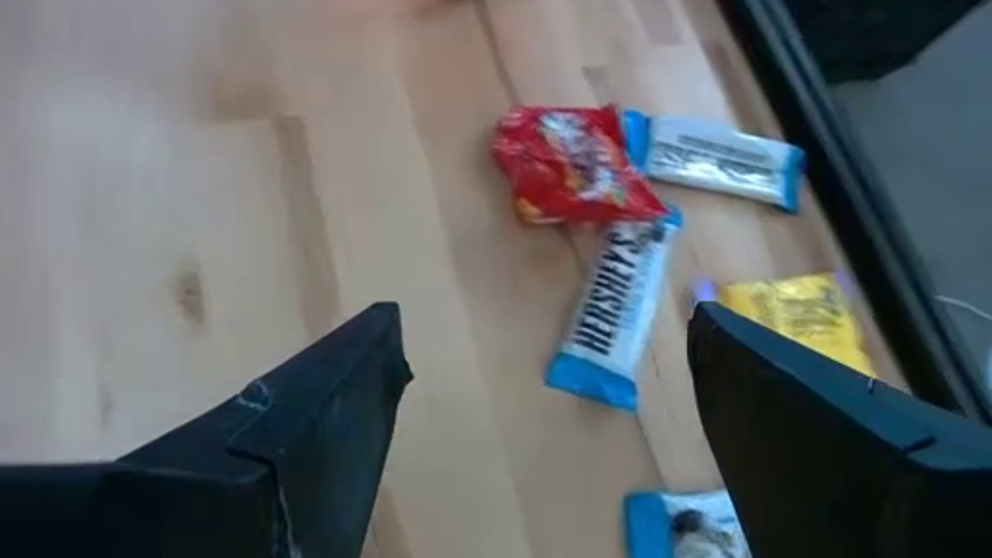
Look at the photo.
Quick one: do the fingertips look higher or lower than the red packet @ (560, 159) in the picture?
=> lower
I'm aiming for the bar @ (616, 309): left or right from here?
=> right
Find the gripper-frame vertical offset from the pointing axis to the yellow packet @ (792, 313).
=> down: 2.7 inches
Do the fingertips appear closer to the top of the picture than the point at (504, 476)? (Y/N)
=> Y
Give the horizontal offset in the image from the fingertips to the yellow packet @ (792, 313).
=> right: 4.4 inches
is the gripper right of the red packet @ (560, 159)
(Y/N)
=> N
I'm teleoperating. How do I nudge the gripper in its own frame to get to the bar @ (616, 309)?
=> right: 1.3 inches, down: 2.3 inches and forward: 4.7 inches
